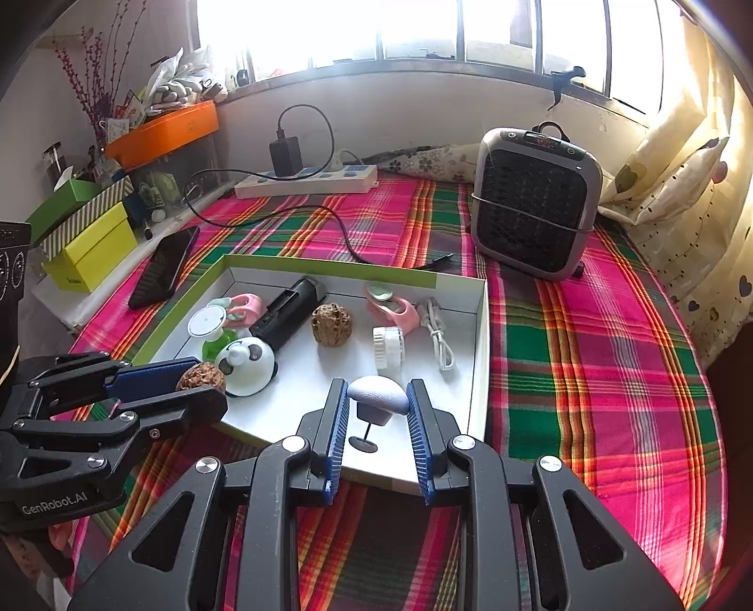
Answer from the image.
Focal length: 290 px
Which is larger in real life: the white mushroom-shaped knob at pixel 380,397 or the walnut at pixel 330,319?
1) the white mushroom-shaped knob
2) the walnut

2

Direction check: does moving the walnut at pixel 330,319 to the black phone at pixel 158,283 mean going left or right in the image?
1) left
2) right

1

In the image, should the white mushroom-shaped knob at pixel 380,397 move up or down to reach the black phone at pixel 158,283?
1) up
2) down

1

To reach the walnut at pixel 330,319, which is stationary, would the white mushroom-shaped knob at pixel 380,397 move closer to the camera or farther from the camera?
1) closer
2) farther

2

hey, quick one: if someone slid the white mushroom-shaped knob at pixel 380,397 over to the black phone at pixel 158,283, would it be getting closer to the camera or farther from it?
1) farther
2) closer

1

depth check: moving the grey heater at pixel 537,189 to the white mushroom-shaped knob at pixel 380,397, does it go closer to the camera or farther from it?
1) farther
2) closer

2

In the picture, is the white mushroom-shaped knob at pixel 380,397 further left or further right than the black phone at pixel 158,283?
1) right
2) left

1

